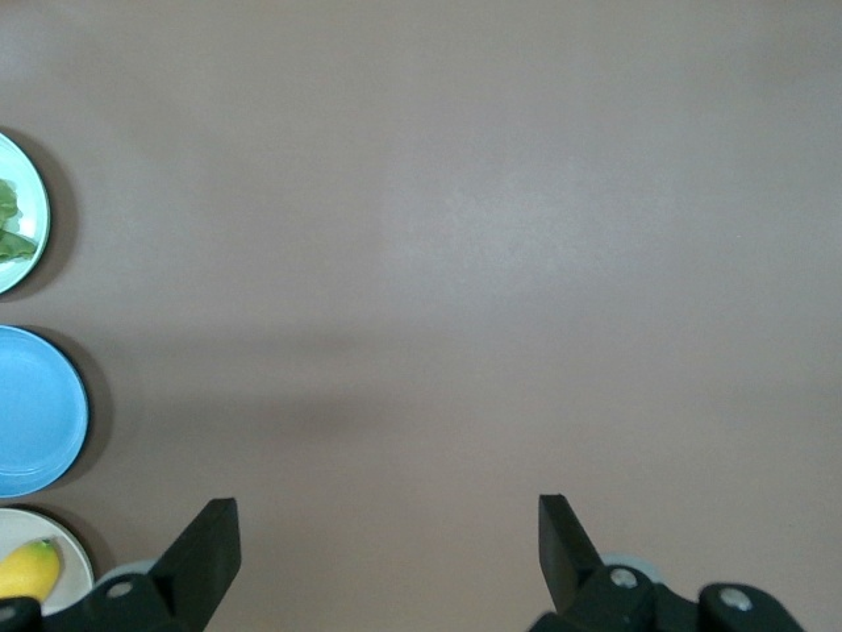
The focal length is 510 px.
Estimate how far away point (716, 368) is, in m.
0.59
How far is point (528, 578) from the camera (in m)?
0.61
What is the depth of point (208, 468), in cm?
60.0
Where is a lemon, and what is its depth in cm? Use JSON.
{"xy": [30, 569], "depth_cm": 56.6}
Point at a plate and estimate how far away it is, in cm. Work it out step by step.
Location: (42, 391)
Opposite edges: (44, 340), (44, 486)
Size in the image = 486 − 340 = 146 px
Physical size ≈ 16.8 cm
Distance from the camera = focal length × physical size ÷ size in the image = 510 × 16.8 ÷ 146 = 58.7 cm
